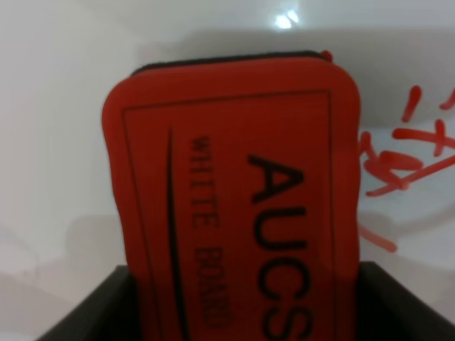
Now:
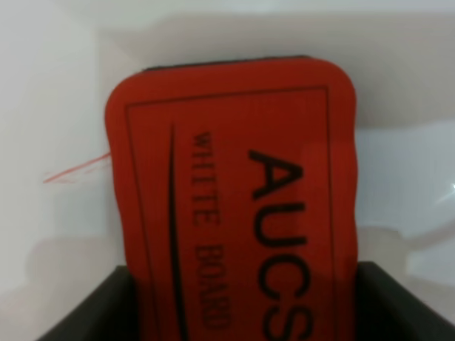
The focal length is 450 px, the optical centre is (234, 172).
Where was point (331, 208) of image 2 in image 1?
moved
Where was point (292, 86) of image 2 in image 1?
moved
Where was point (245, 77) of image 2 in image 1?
moved
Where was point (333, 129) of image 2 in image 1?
moved
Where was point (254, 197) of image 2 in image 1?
moved
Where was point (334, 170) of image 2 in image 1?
moved
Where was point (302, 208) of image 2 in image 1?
moved
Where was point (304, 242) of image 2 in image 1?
moved
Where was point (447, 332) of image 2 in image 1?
on the gripper
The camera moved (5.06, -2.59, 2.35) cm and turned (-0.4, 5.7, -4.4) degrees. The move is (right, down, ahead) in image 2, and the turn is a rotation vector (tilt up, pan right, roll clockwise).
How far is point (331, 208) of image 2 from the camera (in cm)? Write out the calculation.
Same point in image 1: it moved, so can't triangulate
Depth by eye: about 10.4 cm
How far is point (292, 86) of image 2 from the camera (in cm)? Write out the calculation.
Same point in image 1: it moved, so can't triangulate
Depth by eye: about 9.8 cm
